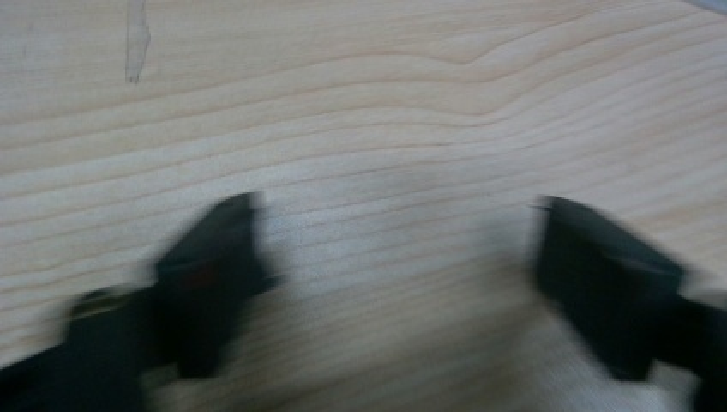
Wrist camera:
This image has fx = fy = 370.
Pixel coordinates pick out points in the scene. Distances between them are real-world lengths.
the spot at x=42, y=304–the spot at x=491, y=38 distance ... 0.17 m
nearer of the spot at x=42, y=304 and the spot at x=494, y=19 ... The spot at x=42, y=304
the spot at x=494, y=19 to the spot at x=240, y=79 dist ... 0.10 m
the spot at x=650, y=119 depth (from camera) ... 0.13 m
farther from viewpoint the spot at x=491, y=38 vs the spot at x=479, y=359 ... The spot at x=491, y=38
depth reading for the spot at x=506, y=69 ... 0.14 m
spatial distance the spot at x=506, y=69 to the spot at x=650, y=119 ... 0.05 m
